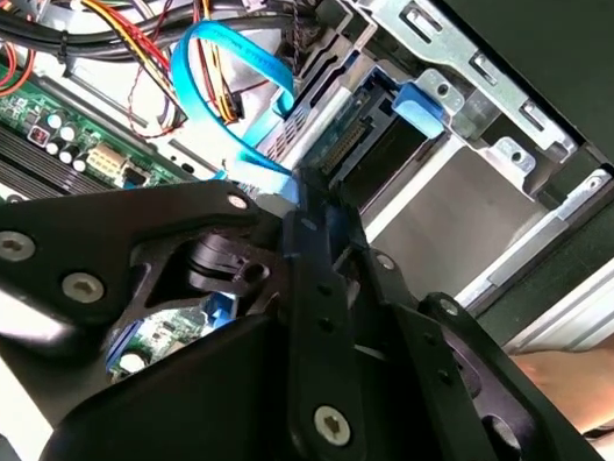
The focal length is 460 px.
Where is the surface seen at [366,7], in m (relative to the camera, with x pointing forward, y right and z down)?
(0.122, 0.016, -0.059)

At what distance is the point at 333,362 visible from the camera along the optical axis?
76 mm

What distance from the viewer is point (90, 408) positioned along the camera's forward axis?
60mm

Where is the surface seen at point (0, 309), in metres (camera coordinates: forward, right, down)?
(0.064, -0.044, 0.011)

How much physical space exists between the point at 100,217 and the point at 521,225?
0.143m

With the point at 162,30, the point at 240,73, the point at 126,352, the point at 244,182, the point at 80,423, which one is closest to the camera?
the point at 80,423

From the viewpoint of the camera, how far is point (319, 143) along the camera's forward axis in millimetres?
160

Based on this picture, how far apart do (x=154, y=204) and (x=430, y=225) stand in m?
0.186

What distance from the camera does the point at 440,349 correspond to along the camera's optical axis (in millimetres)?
93

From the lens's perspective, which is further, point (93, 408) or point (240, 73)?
point (240, 73)

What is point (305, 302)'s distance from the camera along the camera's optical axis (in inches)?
3.42

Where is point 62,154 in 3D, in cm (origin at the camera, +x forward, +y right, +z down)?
(27.7, -15.1, -4.7)

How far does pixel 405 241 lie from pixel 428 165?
0.113m

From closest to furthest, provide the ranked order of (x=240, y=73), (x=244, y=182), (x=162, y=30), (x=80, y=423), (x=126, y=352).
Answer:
(x=80, y=423), (x=244, y=182), (x=162, y=30), (x=240, y=73), (x=126, y=352)

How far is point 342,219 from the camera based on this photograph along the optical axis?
0.450 feet

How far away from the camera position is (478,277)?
0.555 feet

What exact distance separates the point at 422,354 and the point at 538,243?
0.096 m

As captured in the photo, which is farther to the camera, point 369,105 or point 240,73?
point 240,73

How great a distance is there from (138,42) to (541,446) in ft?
0.692

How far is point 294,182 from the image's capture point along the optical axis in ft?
0.465

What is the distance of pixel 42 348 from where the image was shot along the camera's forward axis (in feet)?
0.217

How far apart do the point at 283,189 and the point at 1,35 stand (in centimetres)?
16.1

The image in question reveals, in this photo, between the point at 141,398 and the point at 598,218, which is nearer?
the point at 141,398
